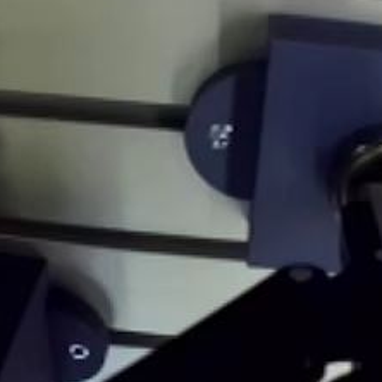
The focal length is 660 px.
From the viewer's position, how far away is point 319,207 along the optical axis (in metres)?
0.191

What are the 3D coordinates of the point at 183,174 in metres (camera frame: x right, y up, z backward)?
(-0.003, 0.005, -0.220)

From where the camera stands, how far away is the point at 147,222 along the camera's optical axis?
23.2cm

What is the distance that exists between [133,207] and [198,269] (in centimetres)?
3.4

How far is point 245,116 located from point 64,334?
118 millimetres

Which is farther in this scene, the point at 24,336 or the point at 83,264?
the point at 83,264

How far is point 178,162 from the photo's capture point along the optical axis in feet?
0.715

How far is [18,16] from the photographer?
0.641 feet

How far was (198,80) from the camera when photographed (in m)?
0.201

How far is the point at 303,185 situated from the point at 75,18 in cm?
8.5

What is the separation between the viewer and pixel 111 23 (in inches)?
7.64

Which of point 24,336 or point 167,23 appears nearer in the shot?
point 167,23

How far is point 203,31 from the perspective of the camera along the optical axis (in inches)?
7.59

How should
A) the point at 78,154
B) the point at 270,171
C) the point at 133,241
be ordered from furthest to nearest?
the point at 133,241, the point at 78,154, the point at 270,171

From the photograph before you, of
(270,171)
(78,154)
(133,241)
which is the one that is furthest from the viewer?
(133,241)

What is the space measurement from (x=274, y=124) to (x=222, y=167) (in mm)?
29

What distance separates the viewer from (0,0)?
0.193 m

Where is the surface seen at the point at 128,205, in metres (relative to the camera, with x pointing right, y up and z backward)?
(-0.022, -0.005, -0.229)

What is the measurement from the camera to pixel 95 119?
0.705 ft

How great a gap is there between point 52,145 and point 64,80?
0.082ft

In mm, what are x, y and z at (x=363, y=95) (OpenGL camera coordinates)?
(46, 26, -173)

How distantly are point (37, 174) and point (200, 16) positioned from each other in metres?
0.081
